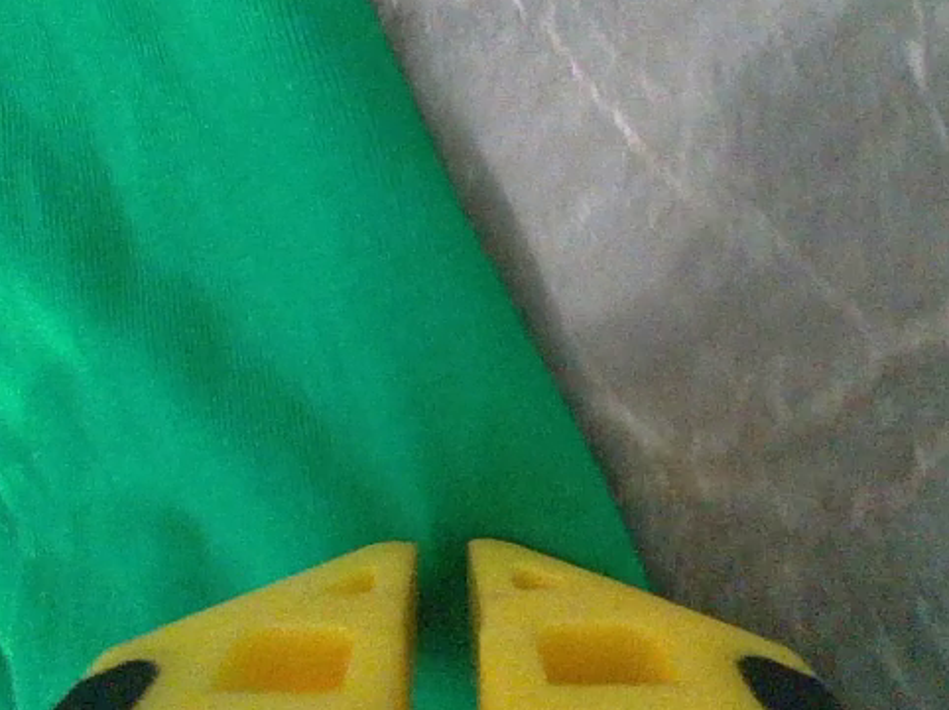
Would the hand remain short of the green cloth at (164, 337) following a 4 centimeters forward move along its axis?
no
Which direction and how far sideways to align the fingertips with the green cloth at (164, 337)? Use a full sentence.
The left/right displacement of the green cloth at (164, 337) relative to the tool tip is 39 millimeters left.
